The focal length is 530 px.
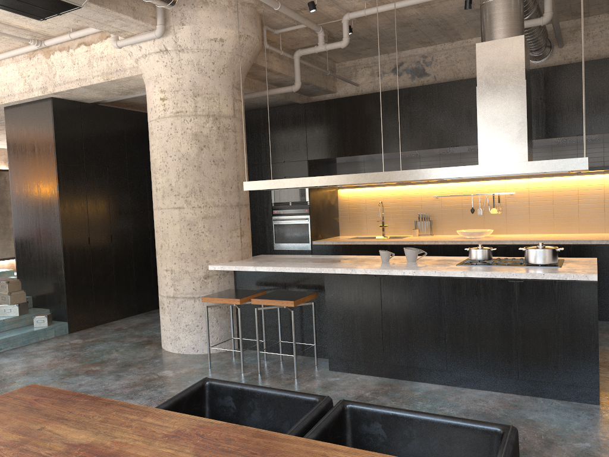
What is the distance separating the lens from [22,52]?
6.46 metres

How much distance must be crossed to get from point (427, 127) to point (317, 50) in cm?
181

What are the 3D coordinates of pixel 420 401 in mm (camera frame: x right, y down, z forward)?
(883, 1319, 4026)

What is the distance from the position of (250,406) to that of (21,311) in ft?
17.6

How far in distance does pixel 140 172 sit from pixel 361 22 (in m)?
3.84

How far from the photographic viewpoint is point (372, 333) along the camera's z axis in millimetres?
4599

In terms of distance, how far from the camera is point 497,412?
3.75 metres

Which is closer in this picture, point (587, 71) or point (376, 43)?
point (587, 71)

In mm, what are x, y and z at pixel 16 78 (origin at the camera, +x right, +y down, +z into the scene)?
(-3677, -1917, 6731)

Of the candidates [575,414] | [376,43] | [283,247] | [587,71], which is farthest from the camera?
[283,247]

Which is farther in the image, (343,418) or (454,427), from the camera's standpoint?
(343,418)

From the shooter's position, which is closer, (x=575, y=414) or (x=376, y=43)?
(x=575, y=414)

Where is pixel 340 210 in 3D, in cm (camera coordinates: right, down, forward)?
(60, -29, 881)

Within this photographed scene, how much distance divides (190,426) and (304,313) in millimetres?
3384

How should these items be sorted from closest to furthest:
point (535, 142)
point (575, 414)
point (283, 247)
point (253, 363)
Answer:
1. point (575, 414)
2. point (253, 363)
3. point (535, 142)
4. point (283, 247)

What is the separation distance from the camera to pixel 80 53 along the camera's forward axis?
6129 millimetres

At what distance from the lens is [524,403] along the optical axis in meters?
3.89

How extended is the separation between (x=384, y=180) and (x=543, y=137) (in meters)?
2.80

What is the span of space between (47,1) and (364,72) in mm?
5564

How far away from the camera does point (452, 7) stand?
6.32 meters

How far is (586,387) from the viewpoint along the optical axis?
383 centimetres

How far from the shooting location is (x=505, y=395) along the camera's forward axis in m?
4.06

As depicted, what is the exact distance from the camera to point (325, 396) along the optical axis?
224cm
